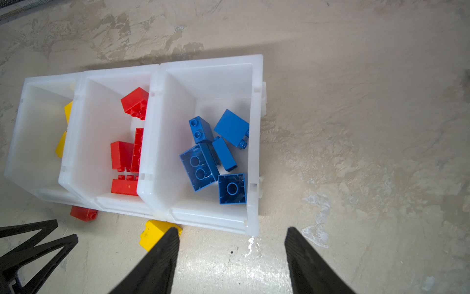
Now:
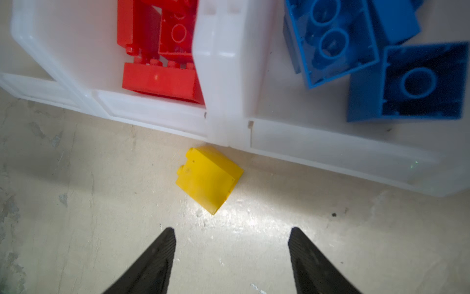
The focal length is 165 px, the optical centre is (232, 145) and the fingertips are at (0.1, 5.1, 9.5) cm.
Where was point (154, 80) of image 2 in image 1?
[128, 188]
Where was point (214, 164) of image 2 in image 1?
[160, 230]
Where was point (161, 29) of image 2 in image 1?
[132, 160]
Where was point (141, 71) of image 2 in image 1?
[121, 184]
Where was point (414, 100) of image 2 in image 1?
[232, 195]
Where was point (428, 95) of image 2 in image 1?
[236, 193]
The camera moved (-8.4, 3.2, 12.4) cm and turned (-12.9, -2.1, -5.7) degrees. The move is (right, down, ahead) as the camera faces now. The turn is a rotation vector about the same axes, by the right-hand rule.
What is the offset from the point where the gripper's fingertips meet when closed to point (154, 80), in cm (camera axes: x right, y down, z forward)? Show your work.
Match in image 1: (128, 188)
Lens distortion: small, but non-square pixels can throw off triangulation
Depth ≈ 12.5 cm
Right of the camera ≈ -5.9 cm
Down from the camera ≈ -4.6 cm
Offset = (right, down, depth) − fingertips = (-5.9, -4.6, 12.5) − (0.1, 5.1, 9.5) = (-6.0, -9.7, 3.0) cm
Between the fingers? no
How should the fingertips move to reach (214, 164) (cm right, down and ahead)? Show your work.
Match in image 1: (160, 230)
Lens distortion: small
Without the rotation = (160, 230) rotated by (12.9, 2.1, 5.7) degrees = (167, 180)
Shift in x = 167 − 214 = -47 px
Pixels from centre = 167 − 232 = -65 px
Depth = (focal length × move right − pixels from centre × move ahead) ÷ shift = (165 × (-8.4) − (-65) × 12.4) ÷ (-47) = (-1386 − (-806)) ÷ (-47) = -580 ÷ (-47) = 12.3 cm
Right of the camera = (x − centre x) × depth ÷ focal length = (214 − 232) × 12.3 ÷ 165 = -1.3 cm
Down from the camera = (y − centre y) × depth ÷ focal length = (164 − 145) × 12.3 ÷ 165 = 1.4 cm
Offset = (right, down, depth) − fingertips = (-1.3, 1.4, 12.3) − (0.1, 5.1, 9.5) = (-1.4, -3.7, 2.8) cm
Between the fingers? no
